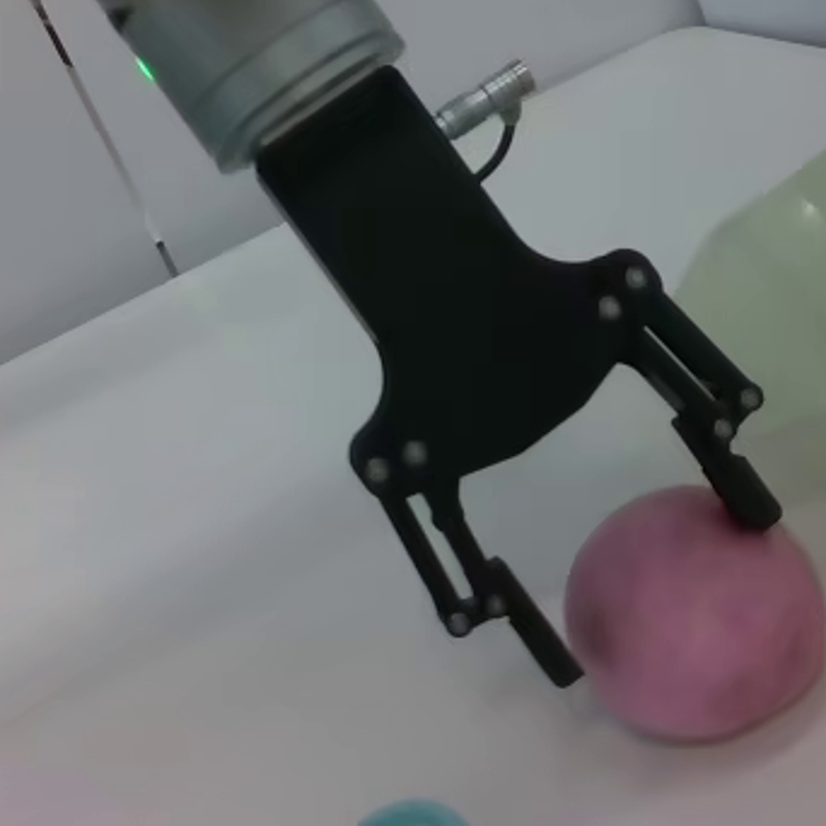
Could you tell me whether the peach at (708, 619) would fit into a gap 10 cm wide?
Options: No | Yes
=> Yes
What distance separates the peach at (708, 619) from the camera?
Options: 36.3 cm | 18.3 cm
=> 36.3 cm
